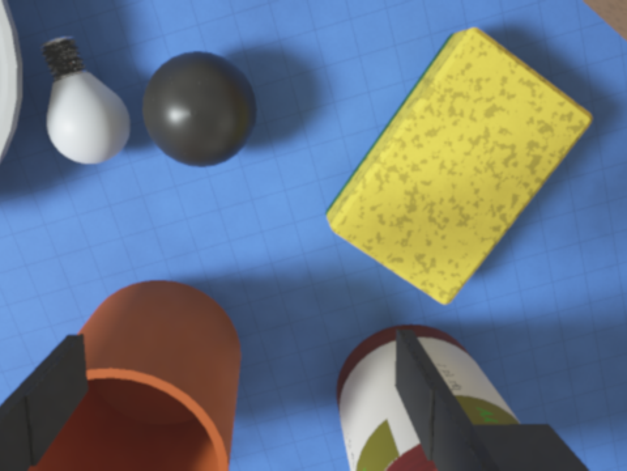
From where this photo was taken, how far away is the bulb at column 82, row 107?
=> The camera is 21.3 cm from the bulb at column 82, row 107.
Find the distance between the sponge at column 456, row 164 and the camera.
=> Close to 23.1 cm.
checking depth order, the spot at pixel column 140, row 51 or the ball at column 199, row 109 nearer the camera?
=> It's the ball at column 199, row 109.
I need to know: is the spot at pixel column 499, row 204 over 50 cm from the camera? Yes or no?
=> no
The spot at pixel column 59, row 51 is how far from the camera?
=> The depth is 21.5 cm.
